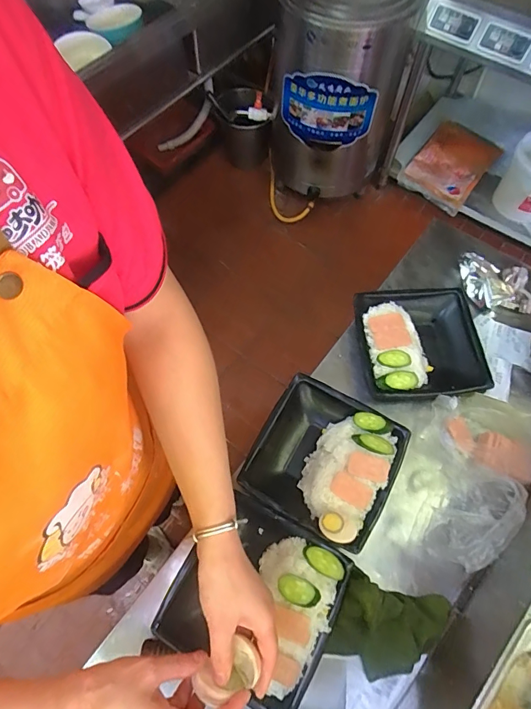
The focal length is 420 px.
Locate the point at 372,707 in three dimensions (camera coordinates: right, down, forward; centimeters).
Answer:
(14.0, 46.2, 54.6)

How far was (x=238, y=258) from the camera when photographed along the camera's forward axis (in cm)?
192.0

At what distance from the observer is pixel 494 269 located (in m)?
0.837

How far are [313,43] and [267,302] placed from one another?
90.1 centimetres

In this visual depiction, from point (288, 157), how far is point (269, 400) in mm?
984

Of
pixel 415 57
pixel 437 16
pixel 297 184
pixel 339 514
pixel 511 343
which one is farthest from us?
pixel 297 184

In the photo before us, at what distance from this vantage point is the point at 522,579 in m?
0.568

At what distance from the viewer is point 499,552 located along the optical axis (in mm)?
561

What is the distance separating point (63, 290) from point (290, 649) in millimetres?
520

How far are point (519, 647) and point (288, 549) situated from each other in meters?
0.280

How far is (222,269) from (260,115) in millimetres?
631

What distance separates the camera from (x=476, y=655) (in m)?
0.548

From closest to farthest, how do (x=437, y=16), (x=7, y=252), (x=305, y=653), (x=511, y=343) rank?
(x=7, y=252)
(x=305, y=653)
(x=511, y=343)
(x=437, y=16)

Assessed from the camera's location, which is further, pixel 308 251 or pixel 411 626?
pixel 308 251

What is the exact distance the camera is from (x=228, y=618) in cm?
38.4

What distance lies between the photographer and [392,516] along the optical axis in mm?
664

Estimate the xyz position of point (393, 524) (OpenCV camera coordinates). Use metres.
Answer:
(0.202, 0.269, 0.659)

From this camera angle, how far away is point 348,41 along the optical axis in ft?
3.878

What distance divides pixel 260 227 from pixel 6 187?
1.788 m

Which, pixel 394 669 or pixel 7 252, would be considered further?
pixel 394 669

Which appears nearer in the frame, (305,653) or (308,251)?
(305,653)

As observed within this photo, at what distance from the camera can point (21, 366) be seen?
0.742 feet

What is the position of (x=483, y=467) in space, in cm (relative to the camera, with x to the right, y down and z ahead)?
(33.6, 17.4, 64.3)
